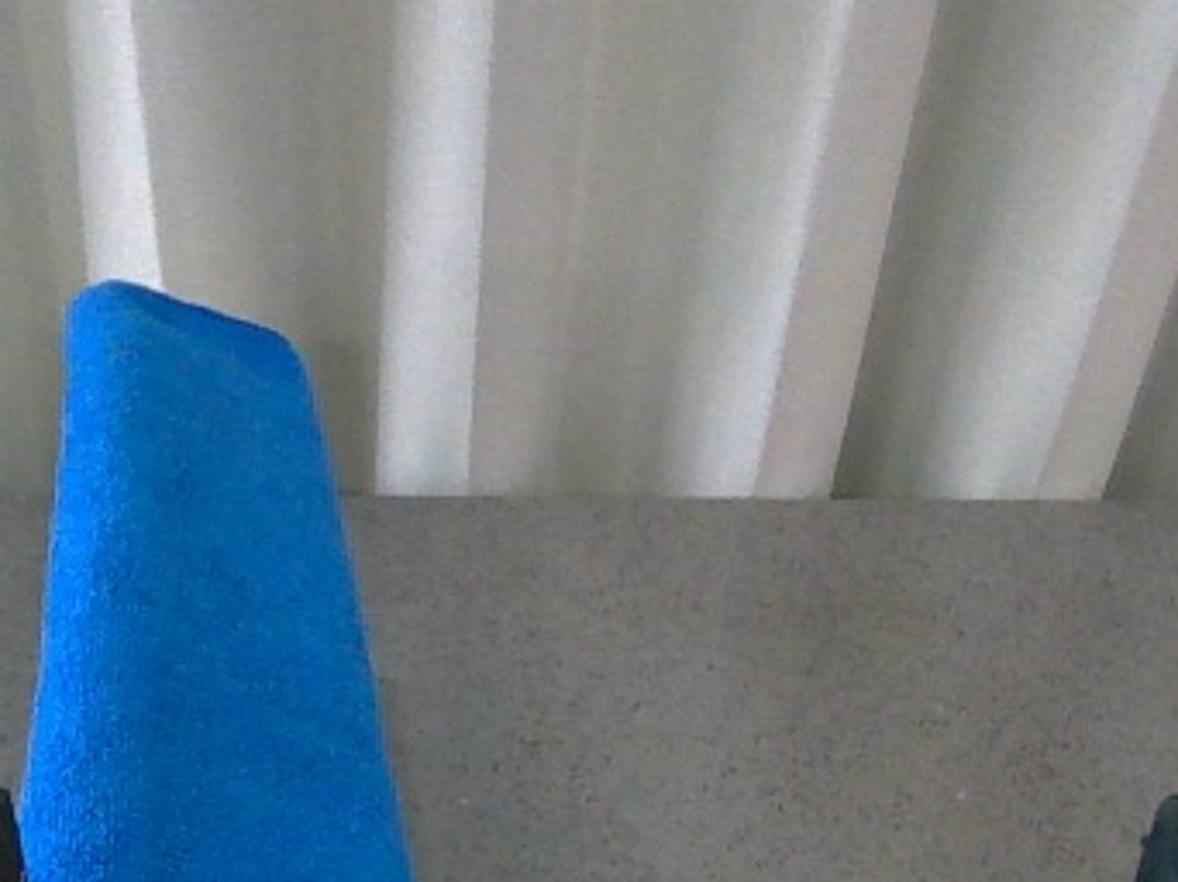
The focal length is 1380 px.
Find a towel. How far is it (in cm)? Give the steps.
Location: (218, 752)
Opposite edges: (25, 766), (390, 766)
Apparent size = 390 - 25 = 365 px
Actual size: about 9.3 cm
Distance = focal length * actual size / apparent size = 1380 * 9.3 / 365 = 35.2 cm
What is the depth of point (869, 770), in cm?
55.2
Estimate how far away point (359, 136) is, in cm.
64.2
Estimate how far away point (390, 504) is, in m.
0.724
